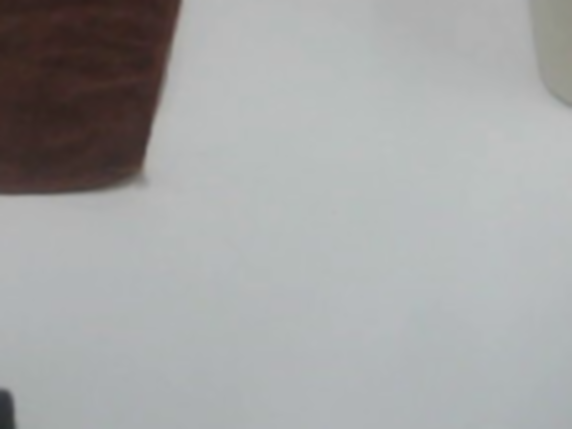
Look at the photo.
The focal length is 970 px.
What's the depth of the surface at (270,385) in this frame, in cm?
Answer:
38.6
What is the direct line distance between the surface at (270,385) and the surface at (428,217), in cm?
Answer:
11.0
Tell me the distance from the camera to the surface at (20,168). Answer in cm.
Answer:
45.7
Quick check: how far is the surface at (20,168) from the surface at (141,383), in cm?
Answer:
13.1
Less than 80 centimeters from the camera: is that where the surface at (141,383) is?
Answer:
Yes
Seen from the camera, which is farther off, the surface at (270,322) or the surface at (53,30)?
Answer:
surface at (53,30)
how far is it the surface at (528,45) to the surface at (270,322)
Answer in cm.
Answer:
21.8
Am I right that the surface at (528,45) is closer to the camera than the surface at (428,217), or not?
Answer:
No
